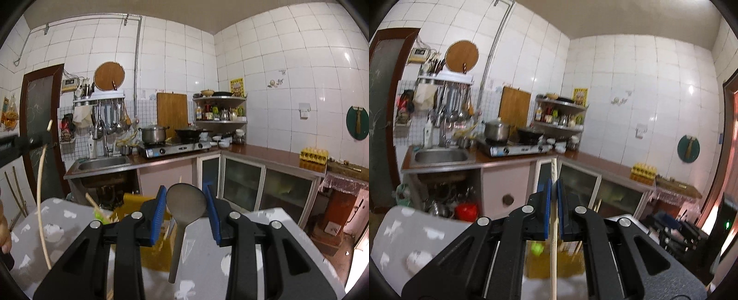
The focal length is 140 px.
Query: Quick one: depth of the grey ladle @ (185, 205) in centimeters? Round it.
Result: 12 cm
Query: The green-handled utensil @ (100, 215) and the corner shelf @ (219, 111): how much farther off is the second one in centimeters? Round it.
Result: 172 cm
Query: The sink @ (101, 162) — depth in centimeters? Round it.
Result: 113 cm
Query: For my depth test, please say which of the point at (266, 74) and the point at (79, 66) is the farther object.
Result: the point at (266, 74)
Query: Looking at this photo, what's the depth of the point at (124, 169) in centimeters? Round it.
Result: 101 cm
Query: Quick check: how far is the sink @ (101, 162) from the corner shelf @ (219, 111) in centimeters? Round it.
Result: 164 cm
Query: Give me the depth of the point at (102, 101). Use centimeters. Round it.
Result: 126 cm
Query: does the point at (217, 202) sit closer to the lens than the point at (271, 97) does
Result: yes
